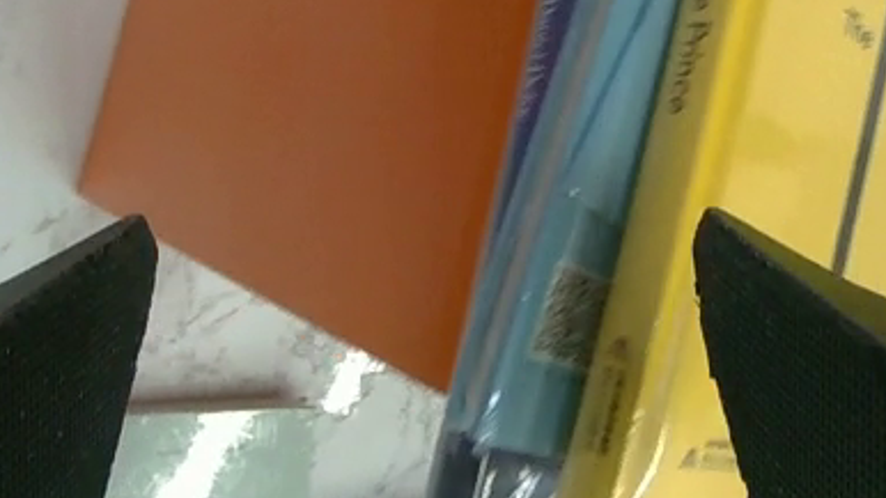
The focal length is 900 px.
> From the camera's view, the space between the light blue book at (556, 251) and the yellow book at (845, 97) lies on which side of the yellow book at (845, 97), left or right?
left
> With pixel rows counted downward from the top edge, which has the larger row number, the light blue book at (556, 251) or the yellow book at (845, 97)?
the light blue book
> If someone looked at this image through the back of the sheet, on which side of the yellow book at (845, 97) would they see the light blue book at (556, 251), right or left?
right
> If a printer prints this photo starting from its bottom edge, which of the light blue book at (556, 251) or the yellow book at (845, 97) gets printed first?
the light blue book
